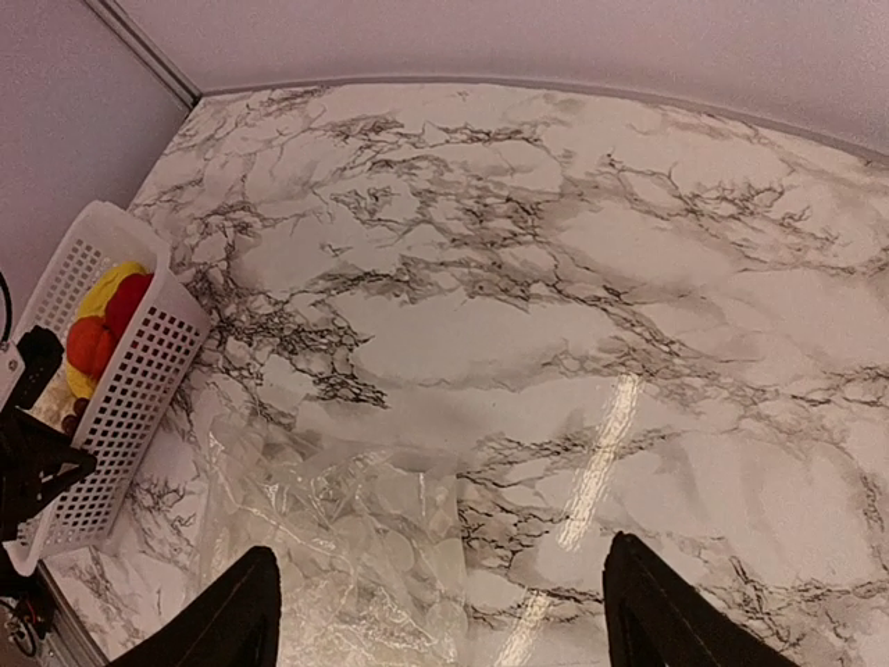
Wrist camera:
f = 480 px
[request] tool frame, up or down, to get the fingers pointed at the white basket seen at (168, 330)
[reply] Go down.
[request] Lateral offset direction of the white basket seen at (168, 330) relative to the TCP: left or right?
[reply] For the white basket seen at (168, 330), it's left.
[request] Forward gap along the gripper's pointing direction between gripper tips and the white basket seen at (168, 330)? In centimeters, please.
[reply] 27.4 cm.
